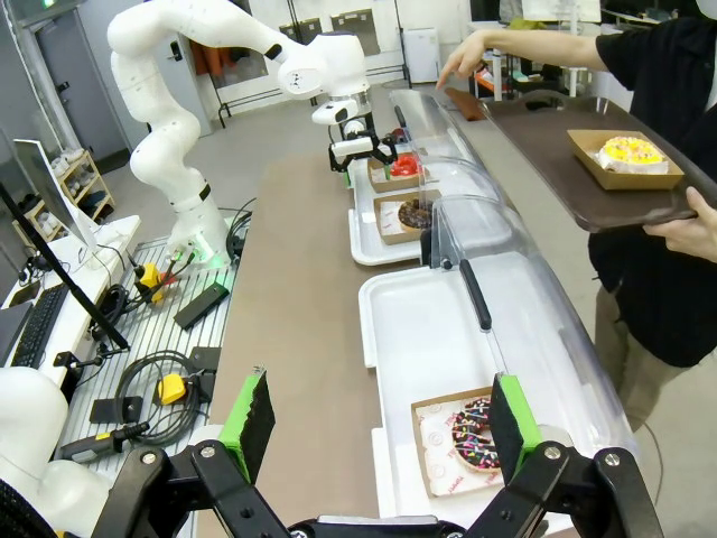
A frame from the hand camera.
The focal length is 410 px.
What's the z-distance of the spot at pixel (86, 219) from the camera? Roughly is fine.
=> The depth is 117 cm.
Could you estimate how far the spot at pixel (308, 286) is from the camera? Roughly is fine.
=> 75 cm.
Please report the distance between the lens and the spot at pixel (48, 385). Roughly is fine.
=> Depth: 40 cm.
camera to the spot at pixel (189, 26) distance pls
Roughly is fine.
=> The depth is 65 cm.
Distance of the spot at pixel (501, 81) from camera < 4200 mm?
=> Yes.
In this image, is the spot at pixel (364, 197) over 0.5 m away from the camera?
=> Yes.
